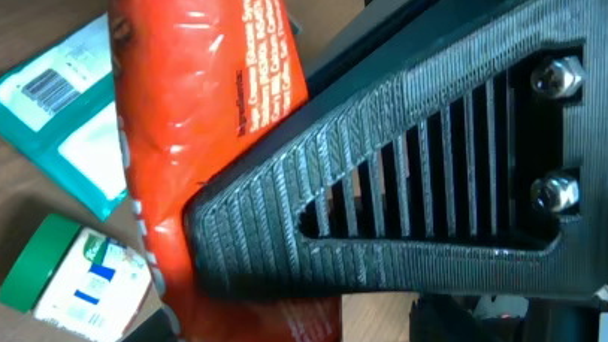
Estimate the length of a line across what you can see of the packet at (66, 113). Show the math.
Physical size ≈ 14.0 cm
Opposite edges: (34, 59), (118, 202)
Size in pixels = √((118 − 34)² + (202 − 59)²) = 166 px
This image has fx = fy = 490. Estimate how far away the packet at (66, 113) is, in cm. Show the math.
Depth = focal length × physical size / size in pixels = 490 × 14.0 / 166 = 41.3 cm
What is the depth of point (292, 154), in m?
0.065
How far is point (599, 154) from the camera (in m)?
0.081
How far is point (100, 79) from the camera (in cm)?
41.7
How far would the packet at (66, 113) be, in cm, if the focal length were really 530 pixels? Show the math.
Depth = focal length × physical size / size in pixels = 530 × 14.0 / 166 = 44.7 cm
